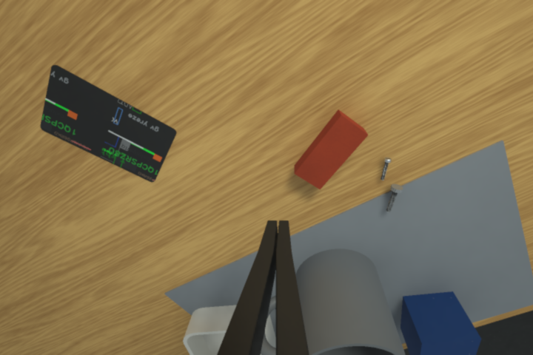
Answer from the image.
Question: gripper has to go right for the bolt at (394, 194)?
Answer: Yep.

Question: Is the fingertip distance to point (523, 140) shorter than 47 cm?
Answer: Yep.

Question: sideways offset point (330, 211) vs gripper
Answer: Right: 4.0 cm.

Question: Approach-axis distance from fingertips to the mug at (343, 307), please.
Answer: 2.4 cm.

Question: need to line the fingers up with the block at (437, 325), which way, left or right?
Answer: Right.

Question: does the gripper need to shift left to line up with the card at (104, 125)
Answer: Yep.

